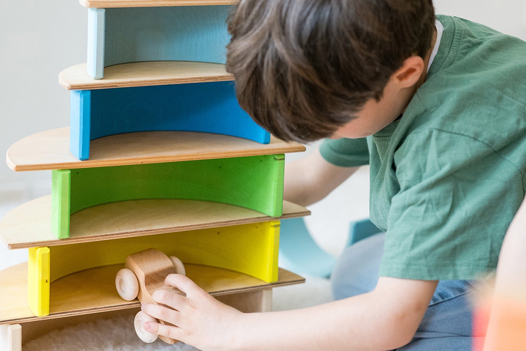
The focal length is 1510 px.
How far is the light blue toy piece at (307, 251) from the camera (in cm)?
181.8
